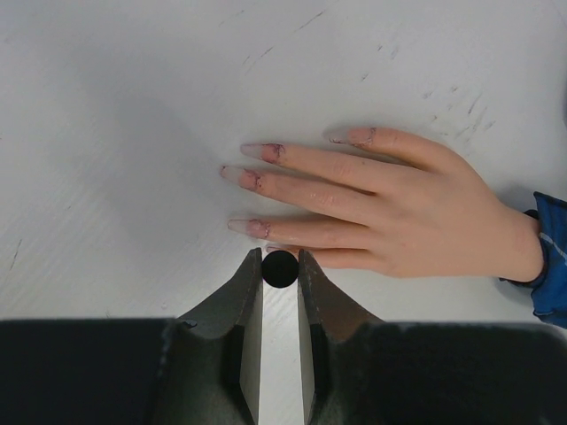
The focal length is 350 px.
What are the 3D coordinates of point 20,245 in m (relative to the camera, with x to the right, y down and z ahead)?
(-0.139, 0.015, 0.180)

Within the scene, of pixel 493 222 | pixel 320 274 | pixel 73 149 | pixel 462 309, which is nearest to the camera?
pixel 320 274

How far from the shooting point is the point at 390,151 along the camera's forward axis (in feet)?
0.686

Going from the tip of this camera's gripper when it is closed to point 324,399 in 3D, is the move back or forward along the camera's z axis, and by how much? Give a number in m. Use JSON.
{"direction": "back", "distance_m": 0.086}

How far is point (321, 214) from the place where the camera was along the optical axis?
8.47 inches

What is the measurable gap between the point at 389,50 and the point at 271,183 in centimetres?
11.8

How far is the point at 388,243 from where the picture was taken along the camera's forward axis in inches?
8.09

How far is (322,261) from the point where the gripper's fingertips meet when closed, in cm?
6.9

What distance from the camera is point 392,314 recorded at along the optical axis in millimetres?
248

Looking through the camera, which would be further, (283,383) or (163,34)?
(283,383)

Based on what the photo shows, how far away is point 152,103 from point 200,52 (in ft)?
0.127

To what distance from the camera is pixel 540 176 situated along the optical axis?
26.8cm

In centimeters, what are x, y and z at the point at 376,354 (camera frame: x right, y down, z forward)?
(0.9, 1.3, 3.4)

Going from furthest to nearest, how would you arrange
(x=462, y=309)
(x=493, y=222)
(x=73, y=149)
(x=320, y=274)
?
(x=462, y=309), (x=493, y=222), (x=73, y=149), (x=320, y=274)

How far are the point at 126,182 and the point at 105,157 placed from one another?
0.055 feet

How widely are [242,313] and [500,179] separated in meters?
0.251

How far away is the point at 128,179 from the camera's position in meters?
0.190

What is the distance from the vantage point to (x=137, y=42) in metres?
0.183

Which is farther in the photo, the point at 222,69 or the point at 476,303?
the point at 476,303

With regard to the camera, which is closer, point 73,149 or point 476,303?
point 73,149

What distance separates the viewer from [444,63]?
0.233m

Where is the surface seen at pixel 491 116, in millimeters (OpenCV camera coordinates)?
(149, -73, 248)

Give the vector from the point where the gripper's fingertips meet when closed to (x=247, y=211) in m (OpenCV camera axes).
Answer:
(-0.021, -0.021, 0.060)

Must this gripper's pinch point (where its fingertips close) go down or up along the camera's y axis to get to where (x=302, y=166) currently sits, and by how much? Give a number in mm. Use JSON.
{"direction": "up", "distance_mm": 46}

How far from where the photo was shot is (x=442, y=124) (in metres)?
0.239

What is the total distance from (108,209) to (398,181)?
0.162 metres

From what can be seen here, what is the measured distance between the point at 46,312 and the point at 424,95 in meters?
0.265
